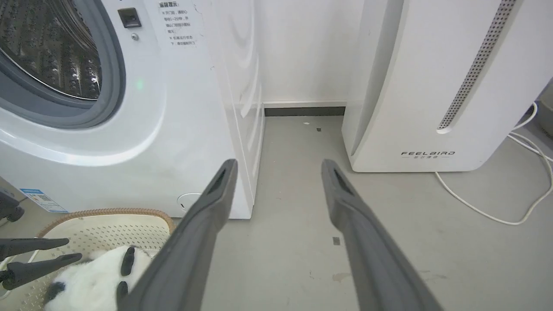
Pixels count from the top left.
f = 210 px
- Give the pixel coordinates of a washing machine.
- (173, 129)
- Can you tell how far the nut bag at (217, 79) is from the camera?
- I can't answer that: there isn't a nut bag in the photo.
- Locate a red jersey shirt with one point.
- I can't answer that: there isn't a red jersey shirt in the photo.
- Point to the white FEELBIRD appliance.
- (431, 87)
